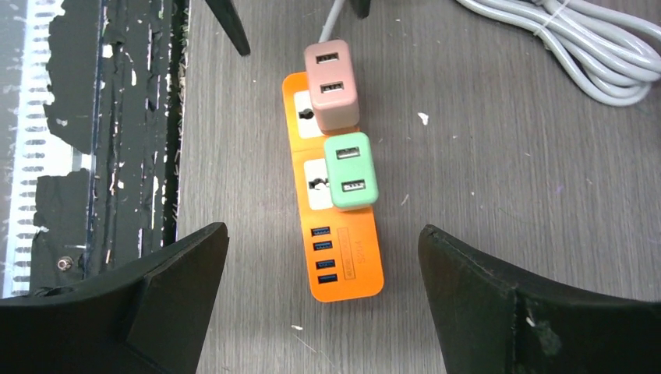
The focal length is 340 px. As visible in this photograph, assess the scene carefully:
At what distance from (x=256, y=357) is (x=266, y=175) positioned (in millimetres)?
136

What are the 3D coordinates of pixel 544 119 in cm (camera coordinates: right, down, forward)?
(16.5, -5.4, 25.3)

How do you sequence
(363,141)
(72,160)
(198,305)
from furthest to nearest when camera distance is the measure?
(72,160)
(363,141)
(198,305)

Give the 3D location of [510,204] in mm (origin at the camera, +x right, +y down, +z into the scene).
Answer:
(137, 10, 248)

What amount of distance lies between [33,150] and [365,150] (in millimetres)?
273

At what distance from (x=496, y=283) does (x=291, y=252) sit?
7.35 inches

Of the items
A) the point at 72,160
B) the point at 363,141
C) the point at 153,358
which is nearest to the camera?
the point at 153,358

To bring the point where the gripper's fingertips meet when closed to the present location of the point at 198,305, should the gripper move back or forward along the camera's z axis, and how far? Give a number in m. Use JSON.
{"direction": "back", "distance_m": 0.032}

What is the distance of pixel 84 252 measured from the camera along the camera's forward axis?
0.258m

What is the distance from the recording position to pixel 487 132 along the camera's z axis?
0.255 metres

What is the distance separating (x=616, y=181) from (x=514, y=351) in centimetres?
24.8

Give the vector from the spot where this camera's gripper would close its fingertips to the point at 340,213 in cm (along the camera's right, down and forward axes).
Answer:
(1.2, -0.3, 7.3)

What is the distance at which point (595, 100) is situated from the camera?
0.252 meters

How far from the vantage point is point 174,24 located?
0.279m

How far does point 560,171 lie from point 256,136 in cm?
23.2

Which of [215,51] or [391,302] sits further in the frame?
[215,51]

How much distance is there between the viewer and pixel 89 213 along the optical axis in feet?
0.860

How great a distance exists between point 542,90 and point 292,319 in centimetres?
25.7

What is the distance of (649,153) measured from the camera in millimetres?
246

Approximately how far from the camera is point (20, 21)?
28.2 cm

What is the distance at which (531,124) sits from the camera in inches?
9.97

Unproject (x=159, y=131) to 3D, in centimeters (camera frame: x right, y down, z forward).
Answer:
(-13.4, -4.8, 26.9)

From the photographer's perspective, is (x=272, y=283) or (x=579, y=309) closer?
(x=579, y=309)

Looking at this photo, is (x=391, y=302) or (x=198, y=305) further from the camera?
(x=391, y=302)

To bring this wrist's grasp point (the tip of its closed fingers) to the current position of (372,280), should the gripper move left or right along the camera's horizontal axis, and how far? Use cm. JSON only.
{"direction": "right", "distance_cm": 3.3}

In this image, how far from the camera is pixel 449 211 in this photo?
0.251 m

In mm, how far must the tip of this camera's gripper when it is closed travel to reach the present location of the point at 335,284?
82
